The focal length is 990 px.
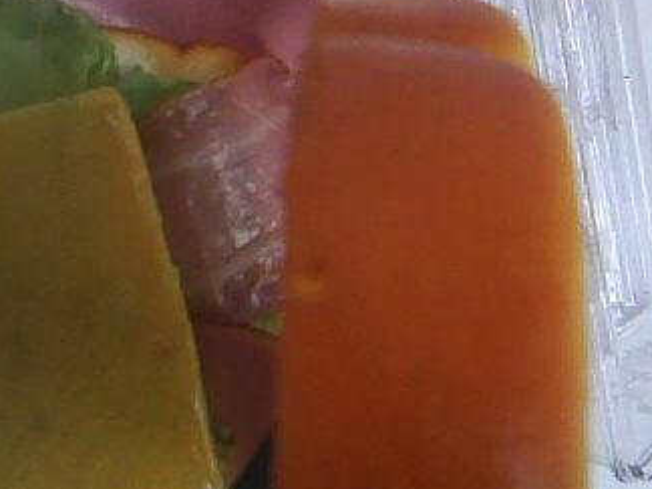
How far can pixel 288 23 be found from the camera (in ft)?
0.682

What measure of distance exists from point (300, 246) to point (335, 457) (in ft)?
0.043

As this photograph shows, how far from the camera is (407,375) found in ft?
0.200

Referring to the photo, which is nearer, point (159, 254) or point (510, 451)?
point (510, 451)

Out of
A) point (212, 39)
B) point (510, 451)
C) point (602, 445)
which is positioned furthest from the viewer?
point (602, 445)

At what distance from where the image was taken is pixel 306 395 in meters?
0.062

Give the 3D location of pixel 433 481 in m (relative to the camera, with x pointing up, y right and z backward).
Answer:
(-0.014, 0.007, -0.061)

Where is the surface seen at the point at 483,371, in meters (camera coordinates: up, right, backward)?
(-0.008, 0.010, -0.061)

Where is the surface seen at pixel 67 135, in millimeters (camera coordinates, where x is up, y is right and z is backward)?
(18, -42, -164)

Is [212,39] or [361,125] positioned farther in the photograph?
[212,39]

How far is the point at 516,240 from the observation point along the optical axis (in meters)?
0.063

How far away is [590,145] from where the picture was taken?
1.144ft

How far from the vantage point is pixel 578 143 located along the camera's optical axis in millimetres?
343

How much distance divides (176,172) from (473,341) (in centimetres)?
12.5

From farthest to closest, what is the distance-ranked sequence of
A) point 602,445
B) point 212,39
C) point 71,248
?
point 602,445 > point 212,39 > point 71,248

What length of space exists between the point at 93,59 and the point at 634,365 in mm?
230

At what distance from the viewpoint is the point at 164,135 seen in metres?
0.179

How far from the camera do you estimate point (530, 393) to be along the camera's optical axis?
0.061 metres

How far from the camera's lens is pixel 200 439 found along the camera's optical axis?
6.91 inches
